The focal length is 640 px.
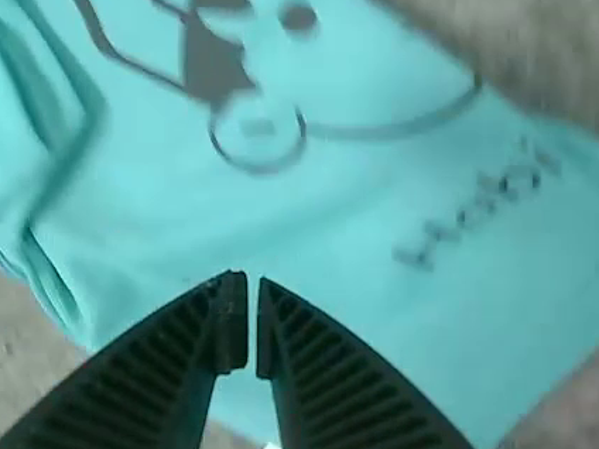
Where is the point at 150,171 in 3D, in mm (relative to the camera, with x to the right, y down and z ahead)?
(-49, -18, 210)

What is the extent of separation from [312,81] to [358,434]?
0.438ft

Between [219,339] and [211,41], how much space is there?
0.365 ft

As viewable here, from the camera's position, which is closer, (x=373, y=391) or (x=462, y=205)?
(x=373, y=391)

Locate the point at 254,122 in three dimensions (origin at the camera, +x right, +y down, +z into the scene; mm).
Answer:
(-14, -33, 206)

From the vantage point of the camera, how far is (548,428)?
0.834 feet

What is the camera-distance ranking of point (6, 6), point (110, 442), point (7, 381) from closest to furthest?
point (110, 442) < point (6, 6) < point (7, 381)

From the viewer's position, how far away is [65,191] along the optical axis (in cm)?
21.1

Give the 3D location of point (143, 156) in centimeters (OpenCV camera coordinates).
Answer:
(-5.1, -2.3, 20.8)

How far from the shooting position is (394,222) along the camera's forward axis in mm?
220

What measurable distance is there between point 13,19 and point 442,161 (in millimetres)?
143

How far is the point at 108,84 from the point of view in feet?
0.653

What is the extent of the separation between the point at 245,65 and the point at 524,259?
0.115m

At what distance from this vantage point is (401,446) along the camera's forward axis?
0.088 metres

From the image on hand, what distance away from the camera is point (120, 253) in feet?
0.715

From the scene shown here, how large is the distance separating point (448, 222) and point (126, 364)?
144 millimetres

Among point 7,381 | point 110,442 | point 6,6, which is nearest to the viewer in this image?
point 110,442

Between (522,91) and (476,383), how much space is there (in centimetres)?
10.5

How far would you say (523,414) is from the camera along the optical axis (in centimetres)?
24.5

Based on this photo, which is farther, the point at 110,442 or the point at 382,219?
the point at 382,219

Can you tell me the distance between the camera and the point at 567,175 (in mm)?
215

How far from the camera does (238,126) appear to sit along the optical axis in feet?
0.676
